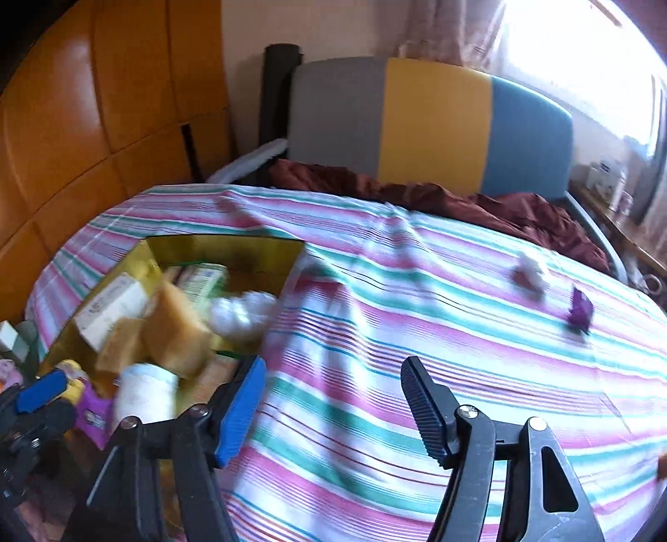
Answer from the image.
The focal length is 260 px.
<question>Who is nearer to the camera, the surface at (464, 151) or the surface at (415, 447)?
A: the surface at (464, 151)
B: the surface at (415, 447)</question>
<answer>B: the surface at (415, 447)</answer>
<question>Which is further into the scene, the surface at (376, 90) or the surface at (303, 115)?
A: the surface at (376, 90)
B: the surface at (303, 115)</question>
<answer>B: the surface at (303, 115)</answer>
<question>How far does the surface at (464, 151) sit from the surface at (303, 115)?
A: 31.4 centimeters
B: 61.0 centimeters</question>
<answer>B: 61.0 centimeters</answer>
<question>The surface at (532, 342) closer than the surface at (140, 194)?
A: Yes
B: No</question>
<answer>A: Yes</answer>
